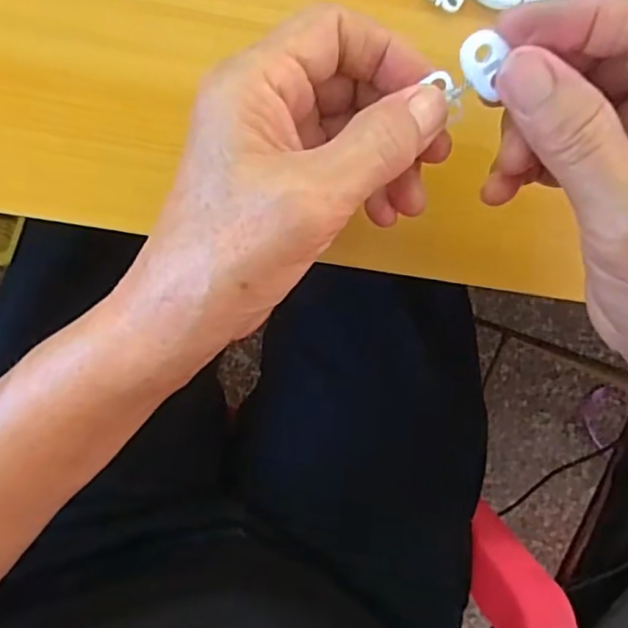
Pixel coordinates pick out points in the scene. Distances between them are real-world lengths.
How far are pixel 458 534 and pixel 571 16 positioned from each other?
1.188ft

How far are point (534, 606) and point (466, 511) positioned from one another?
8.5cm

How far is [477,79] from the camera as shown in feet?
0.646

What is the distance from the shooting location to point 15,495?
0.709 feet

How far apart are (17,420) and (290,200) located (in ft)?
0.401

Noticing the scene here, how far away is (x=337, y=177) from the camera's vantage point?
17.5 cm

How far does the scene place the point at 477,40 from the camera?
0.629ft

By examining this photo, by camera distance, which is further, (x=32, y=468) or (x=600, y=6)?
(x=32, y=468)

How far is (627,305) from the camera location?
193 millimetres

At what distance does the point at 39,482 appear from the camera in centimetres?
21.8

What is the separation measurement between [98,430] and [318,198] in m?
0.119

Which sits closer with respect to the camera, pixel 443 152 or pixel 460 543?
pixel 443 152

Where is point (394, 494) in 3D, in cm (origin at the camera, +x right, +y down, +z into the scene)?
(5.6, 12.8, 41.5)

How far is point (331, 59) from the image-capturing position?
195 mm

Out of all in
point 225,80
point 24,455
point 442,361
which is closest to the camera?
point 225,80

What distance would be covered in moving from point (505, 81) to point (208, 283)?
0.376 ft

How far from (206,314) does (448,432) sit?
301 millimetres

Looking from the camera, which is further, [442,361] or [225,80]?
[442,361]

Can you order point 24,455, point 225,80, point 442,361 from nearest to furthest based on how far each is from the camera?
point 225,80 < point 24,455 < point 442,361

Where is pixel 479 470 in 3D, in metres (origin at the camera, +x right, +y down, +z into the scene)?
(0.126, 0.120, 0.454)

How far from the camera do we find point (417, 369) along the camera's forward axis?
42.6 centimetres

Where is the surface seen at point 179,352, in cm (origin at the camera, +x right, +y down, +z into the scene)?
(-4.5, 1.3, 19.3)

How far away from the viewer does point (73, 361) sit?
7.60 inches
